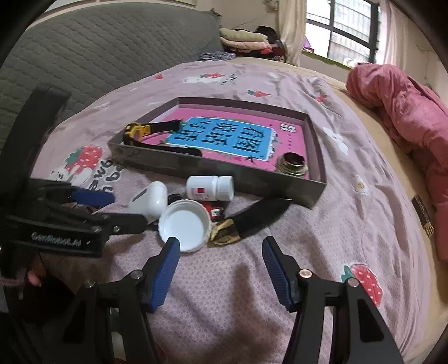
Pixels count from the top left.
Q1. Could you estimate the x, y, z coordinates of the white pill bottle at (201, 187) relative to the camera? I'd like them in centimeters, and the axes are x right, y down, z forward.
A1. (-2.1, -0.8, 17.2)

